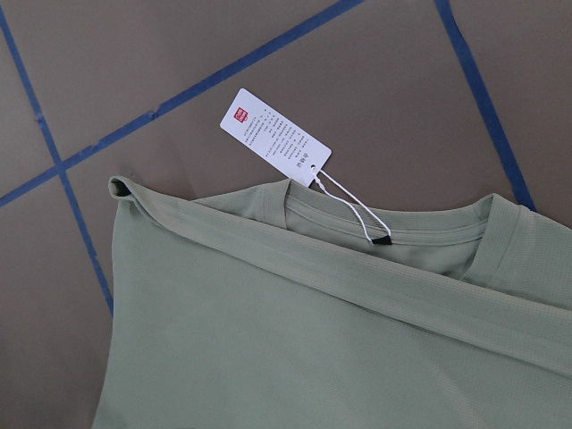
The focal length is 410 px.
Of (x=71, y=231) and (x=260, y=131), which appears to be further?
(x=71, y=231)

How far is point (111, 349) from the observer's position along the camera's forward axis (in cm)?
43.2

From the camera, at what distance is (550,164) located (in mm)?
300

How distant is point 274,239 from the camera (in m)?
0.362

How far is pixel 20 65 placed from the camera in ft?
1.432

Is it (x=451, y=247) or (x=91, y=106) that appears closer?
(x=451, y=247)

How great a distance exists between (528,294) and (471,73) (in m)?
0.171

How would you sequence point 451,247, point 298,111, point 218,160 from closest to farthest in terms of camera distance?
point 451,247
point 298,111
point 218,160

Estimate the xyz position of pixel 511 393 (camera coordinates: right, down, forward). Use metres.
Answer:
(0.174, 0.140, 0.319)

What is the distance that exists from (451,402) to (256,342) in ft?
0.562

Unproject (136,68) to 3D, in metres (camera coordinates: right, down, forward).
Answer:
(-0.142, -0.137, 0.390)

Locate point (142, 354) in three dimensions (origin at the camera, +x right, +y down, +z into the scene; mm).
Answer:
(-147, 144, 420)

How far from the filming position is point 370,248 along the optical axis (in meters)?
0.343

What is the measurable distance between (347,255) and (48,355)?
1.175ft

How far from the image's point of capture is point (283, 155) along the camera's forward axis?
35.9cm

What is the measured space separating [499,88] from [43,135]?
432 mm

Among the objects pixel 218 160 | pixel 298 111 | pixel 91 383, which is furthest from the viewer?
pixel 91 383

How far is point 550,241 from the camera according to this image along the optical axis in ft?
0.993

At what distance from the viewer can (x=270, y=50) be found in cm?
35.5

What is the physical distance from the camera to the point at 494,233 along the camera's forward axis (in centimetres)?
31.4

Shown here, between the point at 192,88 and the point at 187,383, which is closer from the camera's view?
the point at 192,88

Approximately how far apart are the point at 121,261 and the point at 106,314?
0.201ft

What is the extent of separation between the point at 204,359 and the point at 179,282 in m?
0.078
